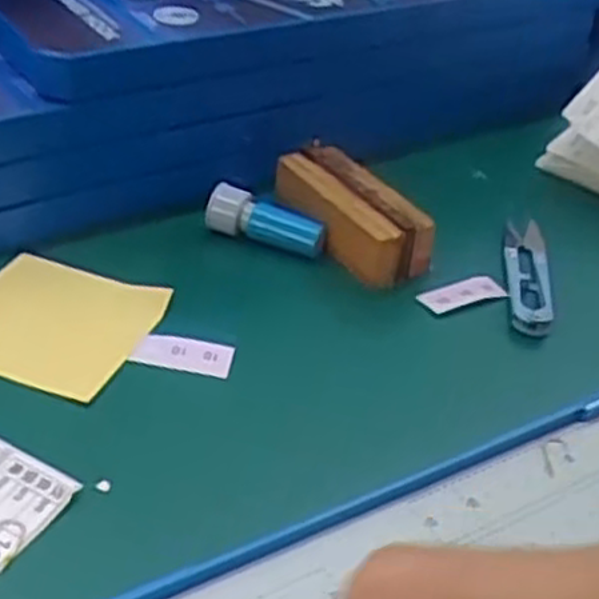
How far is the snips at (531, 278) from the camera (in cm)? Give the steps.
Edges: (528, 219), (541, 338)
Physical size ≈ 6.2 cm
Size in the image = sqrt((541 - 528)^2 + (338 - 219)^2) = 120 px
Focal length ≈ 920 px
Depth = focal length * physical size / size in the image = 920 * 6.2 / 120 = 47.5 cm
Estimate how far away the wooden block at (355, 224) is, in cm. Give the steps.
Edges: (278, 159), (427, 271)
Physical size ≈ 9.8 cm
Size in the image = sqrt((427 - 278)^2 + (271 - 159)^2) = 186 px
Depth = focal length * physical size / size in the image = 920 * 9.8 / 186 = 48.5 cm
